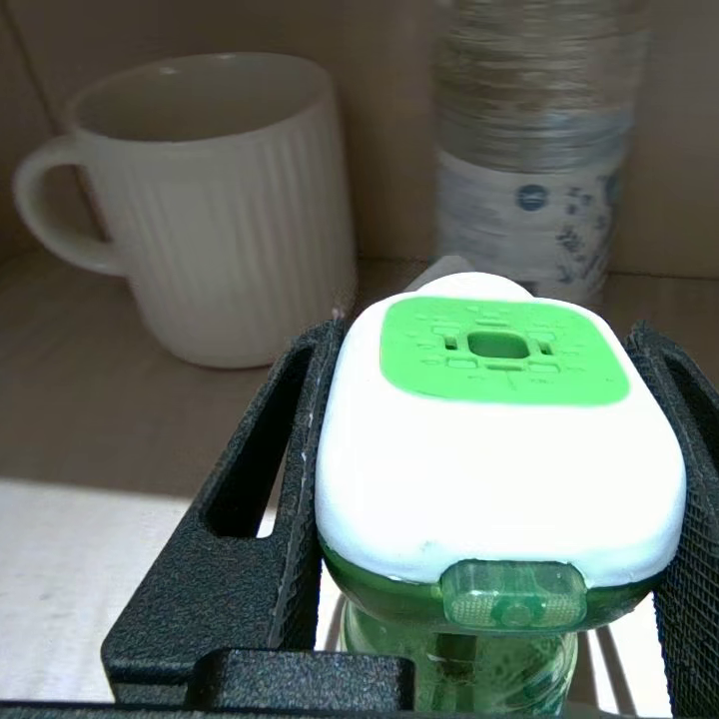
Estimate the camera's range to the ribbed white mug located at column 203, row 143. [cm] Close to 18.9 centimeters.
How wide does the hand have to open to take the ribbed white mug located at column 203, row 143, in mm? I'd estimate 117 millimeters.
